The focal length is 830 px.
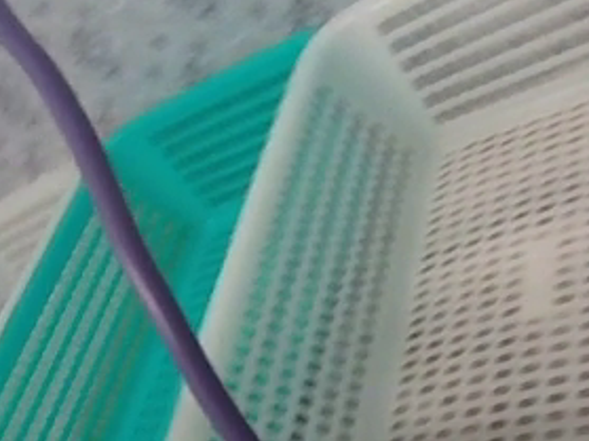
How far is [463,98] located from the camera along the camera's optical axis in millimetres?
537

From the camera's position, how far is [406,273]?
1.635 feet

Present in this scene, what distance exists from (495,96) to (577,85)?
0.054 metres

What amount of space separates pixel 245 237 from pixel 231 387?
0.084 metres

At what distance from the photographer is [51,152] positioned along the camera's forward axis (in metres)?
0.796

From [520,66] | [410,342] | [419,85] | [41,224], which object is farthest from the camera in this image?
[41,224]

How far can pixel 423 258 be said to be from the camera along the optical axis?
0.501 metres

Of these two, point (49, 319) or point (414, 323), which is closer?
point (414, 323)

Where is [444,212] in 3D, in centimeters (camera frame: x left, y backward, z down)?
(-9.4, -51.3, -0.5)

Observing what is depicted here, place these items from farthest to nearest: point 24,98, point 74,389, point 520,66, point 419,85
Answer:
point 24,98
point 74,389
point 419,85
point 520,66

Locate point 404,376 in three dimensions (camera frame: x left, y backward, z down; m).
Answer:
(-0.061, -0.450, 0.087)

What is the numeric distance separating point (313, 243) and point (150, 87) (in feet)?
0.914

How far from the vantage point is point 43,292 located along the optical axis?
647mm

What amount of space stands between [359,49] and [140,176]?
0.258 metres

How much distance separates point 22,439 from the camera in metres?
0.600

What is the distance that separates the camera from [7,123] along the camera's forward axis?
0.780 metres

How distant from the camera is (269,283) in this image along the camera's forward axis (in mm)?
446

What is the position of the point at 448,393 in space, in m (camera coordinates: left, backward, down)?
(-0.080, -0.419, 0.090)

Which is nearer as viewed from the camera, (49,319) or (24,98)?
(49,319)

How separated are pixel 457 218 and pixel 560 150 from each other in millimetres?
74

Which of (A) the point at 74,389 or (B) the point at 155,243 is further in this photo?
(B) the point at 155,243

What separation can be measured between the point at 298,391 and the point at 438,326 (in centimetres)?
8.9

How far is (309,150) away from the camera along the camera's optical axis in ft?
1.644
